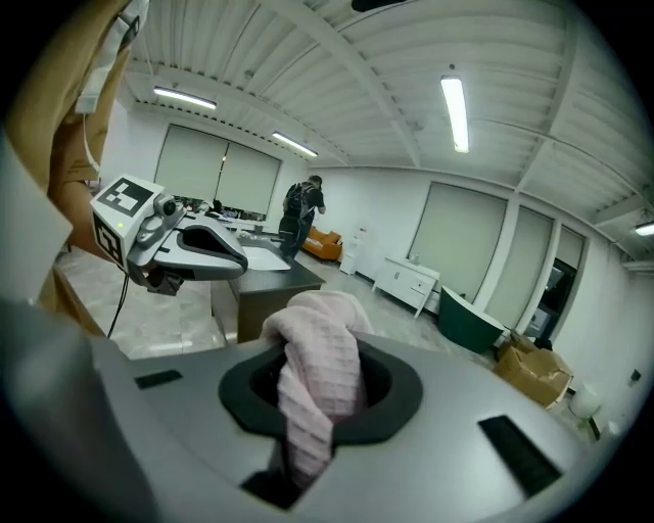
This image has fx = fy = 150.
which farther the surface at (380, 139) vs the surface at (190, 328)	surface at (380, 139)
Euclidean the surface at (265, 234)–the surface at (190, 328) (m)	4.4
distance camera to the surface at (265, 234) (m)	5.1
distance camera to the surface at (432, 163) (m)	2.4
